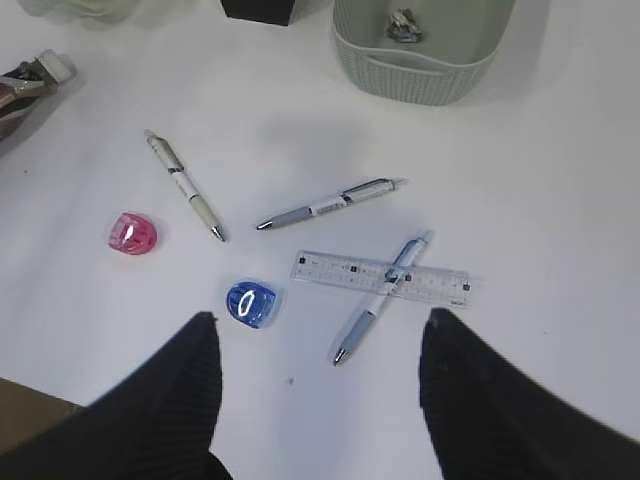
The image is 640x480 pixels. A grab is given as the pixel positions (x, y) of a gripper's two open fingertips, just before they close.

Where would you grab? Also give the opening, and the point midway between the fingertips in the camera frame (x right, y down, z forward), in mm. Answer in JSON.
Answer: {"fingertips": [[234, 332], [268, 276]], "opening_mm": 59, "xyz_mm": [-64, 76, 450]}

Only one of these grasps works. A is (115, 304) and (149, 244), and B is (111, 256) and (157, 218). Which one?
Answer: B

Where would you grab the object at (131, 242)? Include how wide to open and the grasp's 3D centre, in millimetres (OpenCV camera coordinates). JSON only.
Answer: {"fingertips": [[117, 264], [153, 211]], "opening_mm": 60, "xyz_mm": [-181, 16, 480]}

